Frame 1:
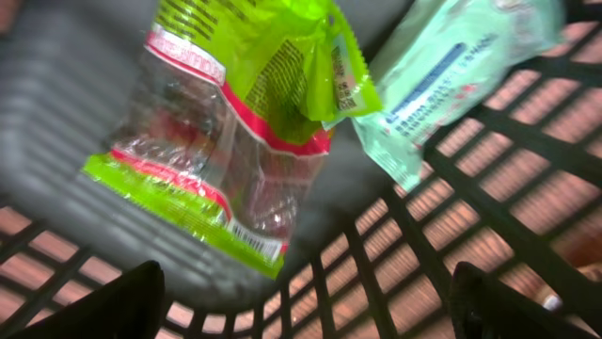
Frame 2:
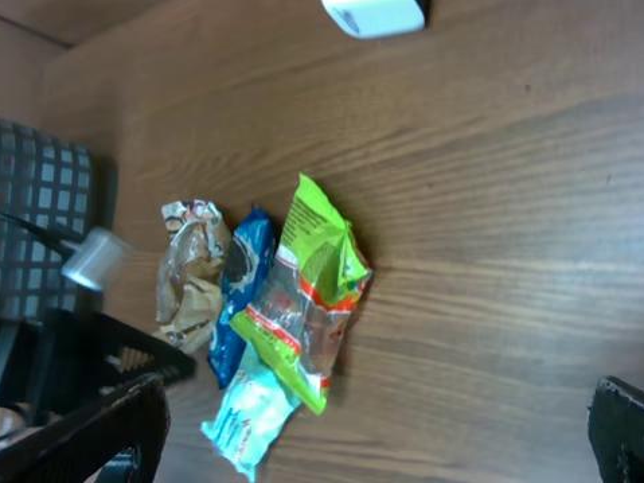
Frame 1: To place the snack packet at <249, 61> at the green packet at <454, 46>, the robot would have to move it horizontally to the right in the image.
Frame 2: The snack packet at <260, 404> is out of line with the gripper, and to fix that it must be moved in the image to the right.
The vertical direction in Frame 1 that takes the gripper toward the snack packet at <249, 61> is up.
